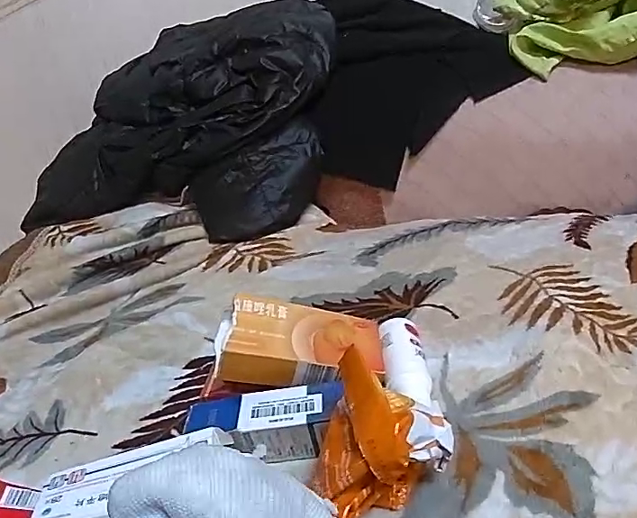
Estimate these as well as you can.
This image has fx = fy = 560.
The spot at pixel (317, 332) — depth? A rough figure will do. Around 14 in.
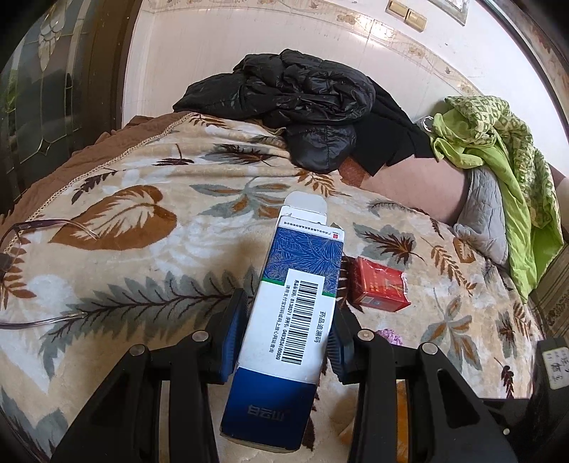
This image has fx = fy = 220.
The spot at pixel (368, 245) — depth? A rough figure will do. Around 13 in.
